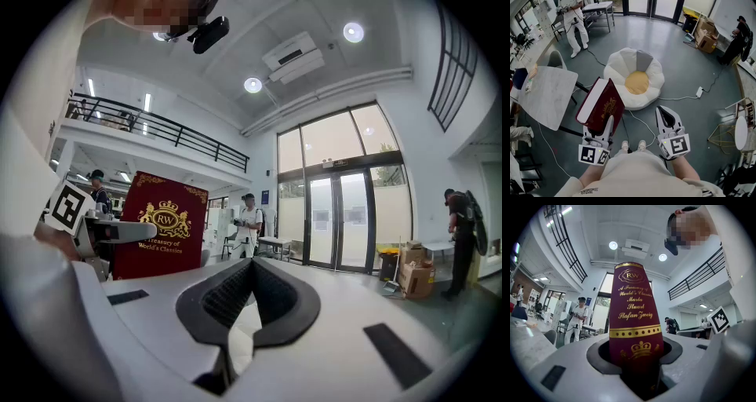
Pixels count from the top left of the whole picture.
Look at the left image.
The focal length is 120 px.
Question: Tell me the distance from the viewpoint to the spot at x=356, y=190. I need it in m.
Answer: About 2.27 m

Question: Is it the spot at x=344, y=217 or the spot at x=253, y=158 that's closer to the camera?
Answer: The spot at x=344, y=217

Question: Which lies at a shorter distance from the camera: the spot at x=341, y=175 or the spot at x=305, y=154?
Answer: The spot at x=341, y=175

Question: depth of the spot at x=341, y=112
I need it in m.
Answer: About 2.58 m

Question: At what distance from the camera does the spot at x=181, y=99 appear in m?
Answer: About 2.82 m

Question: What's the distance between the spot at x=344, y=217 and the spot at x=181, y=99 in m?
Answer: About 5.83 m

